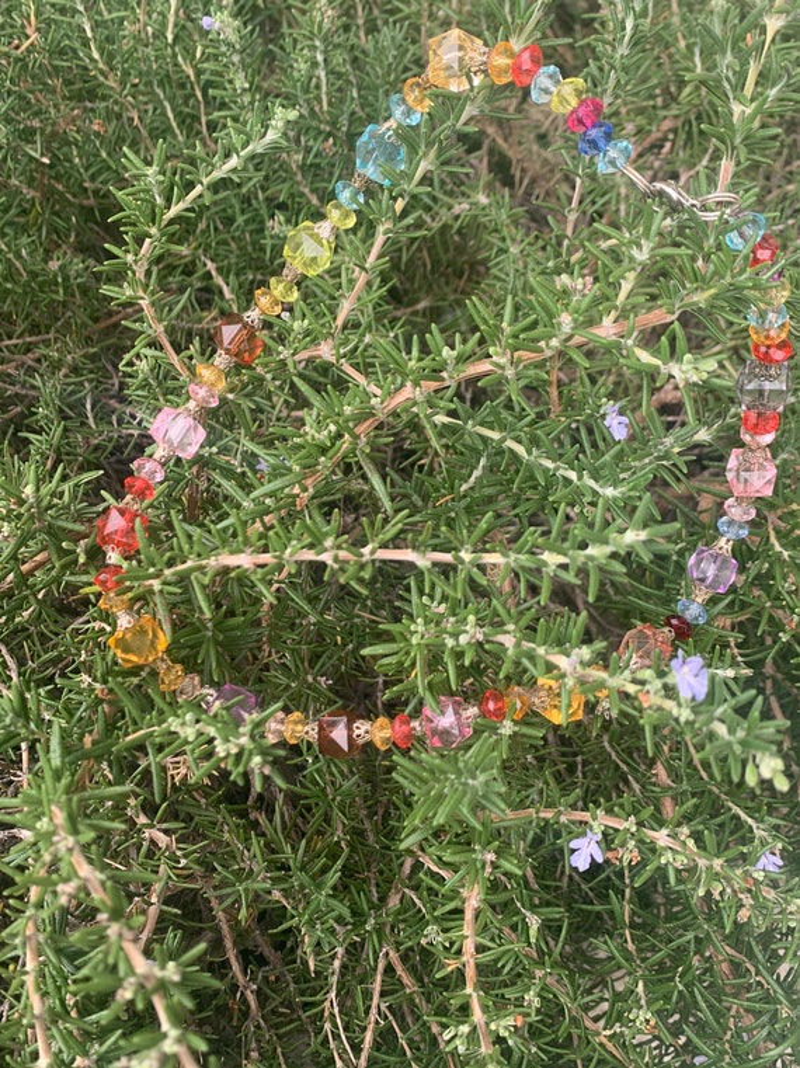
Relative to the camera, the beaded necklace at column 313, row 258 sits at a depth of 306mm.
Along the camera's viewing axis, the surface at column 54, row 198 is 404mm out.
The glass bead at column 452, row 59 sits 295mm from the camera.
